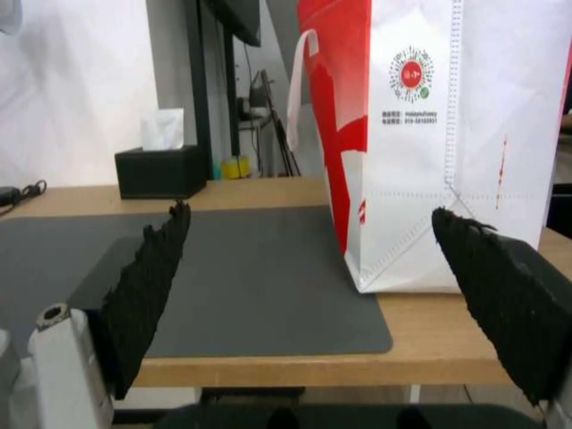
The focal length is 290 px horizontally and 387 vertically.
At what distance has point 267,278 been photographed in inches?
16.77

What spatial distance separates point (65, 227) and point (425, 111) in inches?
28.04

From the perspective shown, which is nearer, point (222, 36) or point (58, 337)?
point (58, 337)

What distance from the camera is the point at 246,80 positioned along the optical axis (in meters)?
2.87

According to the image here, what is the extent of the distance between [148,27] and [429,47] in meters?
0.83

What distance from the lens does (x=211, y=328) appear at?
0.34 metres

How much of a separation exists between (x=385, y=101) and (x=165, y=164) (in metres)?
0.60

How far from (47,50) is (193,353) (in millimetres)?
978

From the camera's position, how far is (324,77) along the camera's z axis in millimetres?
375

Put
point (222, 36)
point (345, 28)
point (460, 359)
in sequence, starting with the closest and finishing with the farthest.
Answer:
point (460, 359) → point (345, 28) → point (222, 36)

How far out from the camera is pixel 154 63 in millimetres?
881

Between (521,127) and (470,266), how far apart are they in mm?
291

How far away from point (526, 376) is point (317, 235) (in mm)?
453

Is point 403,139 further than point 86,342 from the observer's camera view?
Yes

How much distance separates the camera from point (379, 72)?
12.66 inches

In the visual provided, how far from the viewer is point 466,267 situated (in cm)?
10.6

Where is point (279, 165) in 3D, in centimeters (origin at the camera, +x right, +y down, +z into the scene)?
(-7.0, -39.7, 314.8)

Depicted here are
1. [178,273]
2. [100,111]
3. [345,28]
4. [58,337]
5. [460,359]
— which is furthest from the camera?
[100,111]

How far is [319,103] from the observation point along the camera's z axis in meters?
0.39

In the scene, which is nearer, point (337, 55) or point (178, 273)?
point (337, 55)

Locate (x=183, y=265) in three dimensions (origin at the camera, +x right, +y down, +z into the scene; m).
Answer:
(-0.165, 0.061, 0.467)

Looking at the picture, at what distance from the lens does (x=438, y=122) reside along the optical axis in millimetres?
319

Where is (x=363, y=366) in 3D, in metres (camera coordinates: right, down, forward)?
(0.080, 0.118, 0.298)
